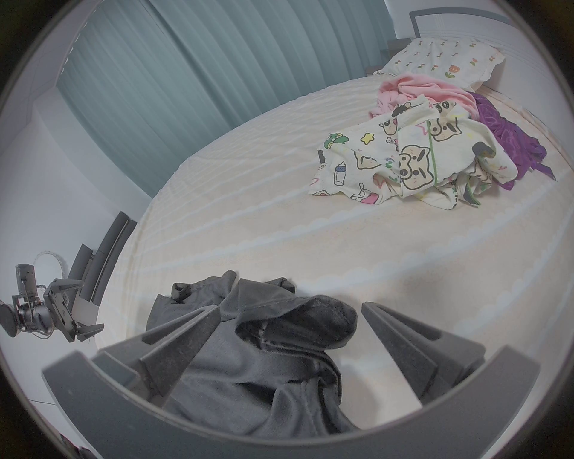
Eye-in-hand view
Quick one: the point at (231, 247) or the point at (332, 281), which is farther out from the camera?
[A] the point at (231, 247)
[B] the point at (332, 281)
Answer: [A]
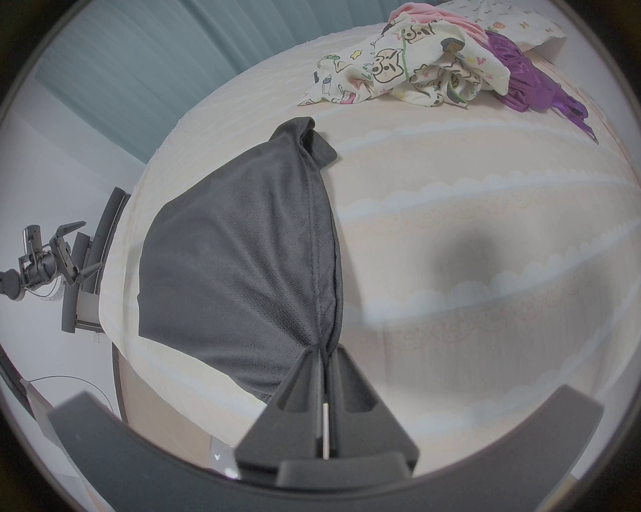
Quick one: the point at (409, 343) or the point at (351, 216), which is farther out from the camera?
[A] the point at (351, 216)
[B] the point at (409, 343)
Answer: [A]
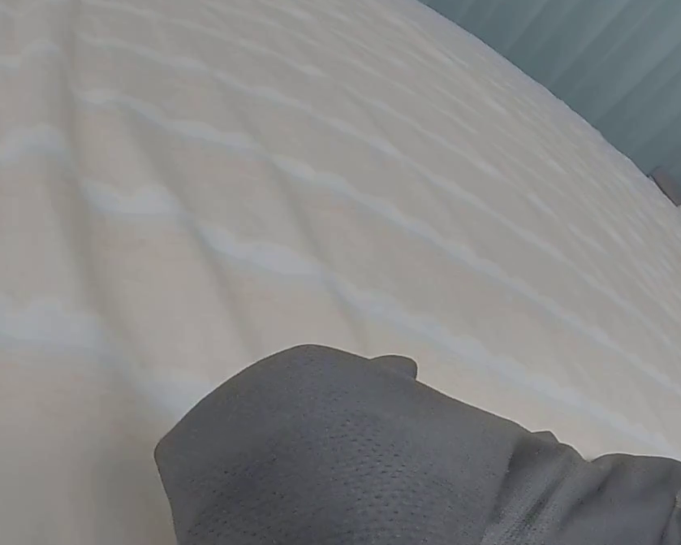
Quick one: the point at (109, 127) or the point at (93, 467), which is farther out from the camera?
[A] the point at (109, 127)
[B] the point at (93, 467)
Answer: [A]
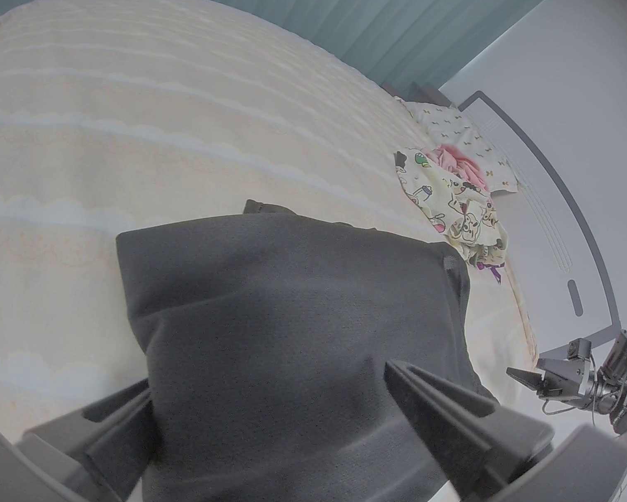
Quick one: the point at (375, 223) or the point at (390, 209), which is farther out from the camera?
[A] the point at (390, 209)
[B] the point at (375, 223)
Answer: [A]
